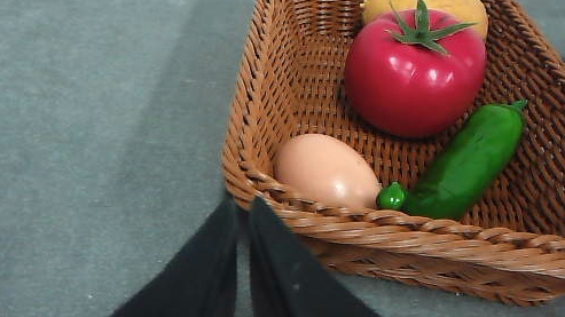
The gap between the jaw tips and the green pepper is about 17.6 cm.
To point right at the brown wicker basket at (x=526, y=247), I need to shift 10.6 cm to the right and 5.5 cm down.
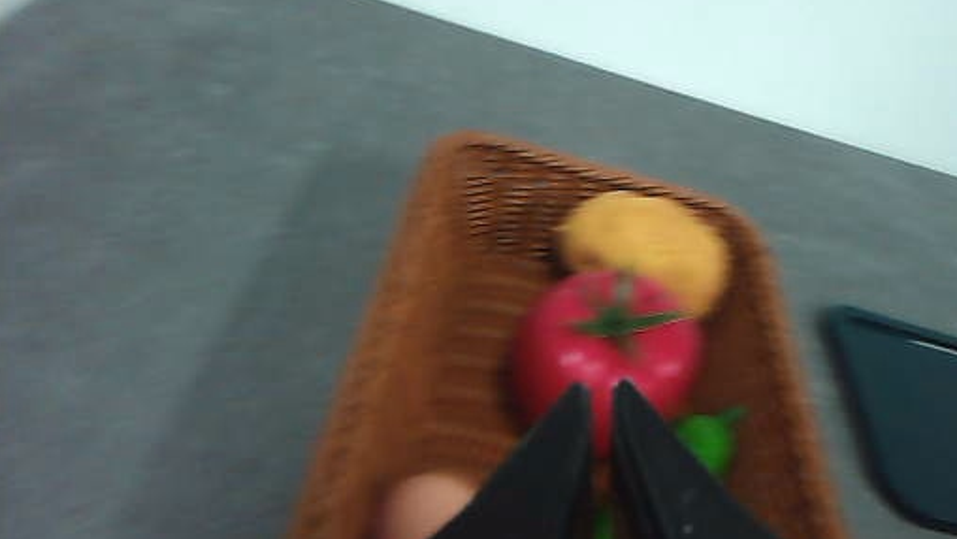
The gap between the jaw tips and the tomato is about 23.1 cm.
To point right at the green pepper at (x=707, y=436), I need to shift 4.5 cm to the right and 15.5 cm down.
